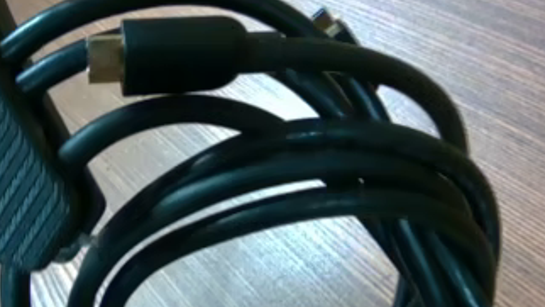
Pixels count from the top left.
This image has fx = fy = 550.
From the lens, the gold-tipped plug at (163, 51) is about 9.0cm away.
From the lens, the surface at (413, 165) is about 10.9cm away.
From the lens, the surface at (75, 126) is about 43.7cm away.
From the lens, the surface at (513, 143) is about 30.2cm away.
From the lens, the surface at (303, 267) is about 31.2cm away.
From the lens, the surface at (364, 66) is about 10.9cm away.
